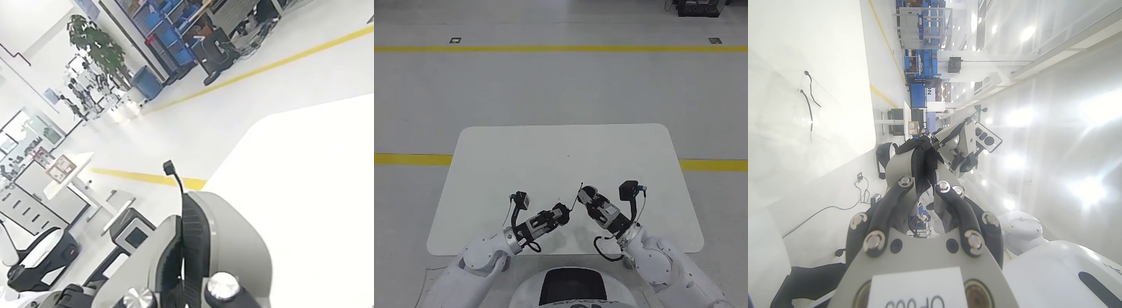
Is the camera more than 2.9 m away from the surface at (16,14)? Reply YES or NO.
YES
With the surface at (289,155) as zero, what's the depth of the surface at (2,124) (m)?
The surface at (2,124) sits deeper in the scene than the surface at (289,155), by 5.65 m.
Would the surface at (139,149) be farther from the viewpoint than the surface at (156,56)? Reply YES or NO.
NO
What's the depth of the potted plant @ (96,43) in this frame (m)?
The distance between the lens and the potted plant @ (96,43) is 5.48 m.
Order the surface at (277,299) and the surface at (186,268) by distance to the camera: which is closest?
Out of the surface at (277,299) and the surface at (186,268), closest to the camera is the surface at (186,268).
